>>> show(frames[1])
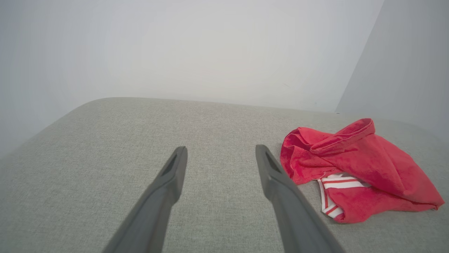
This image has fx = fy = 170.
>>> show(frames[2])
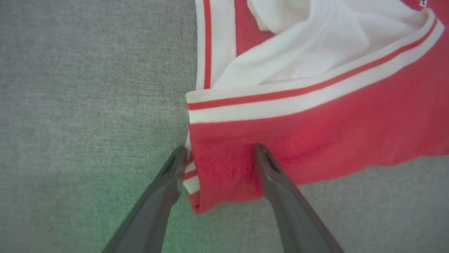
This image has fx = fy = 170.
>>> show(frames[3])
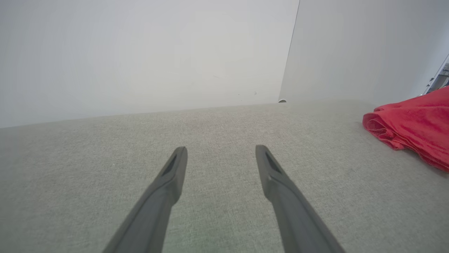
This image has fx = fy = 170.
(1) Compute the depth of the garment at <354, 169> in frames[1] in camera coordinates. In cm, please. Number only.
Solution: 25.4
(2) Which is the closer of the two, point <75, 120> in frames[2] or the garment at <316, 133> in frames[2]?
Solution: point <75, 120> in frames[2]
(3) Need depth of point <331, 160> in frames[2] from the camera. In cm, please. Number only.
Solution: 11.6
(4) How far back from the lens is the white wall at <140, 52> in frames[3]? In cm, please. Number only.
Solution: 44.9
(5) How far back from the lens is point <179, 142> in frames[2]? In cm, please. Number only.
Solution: 10.4
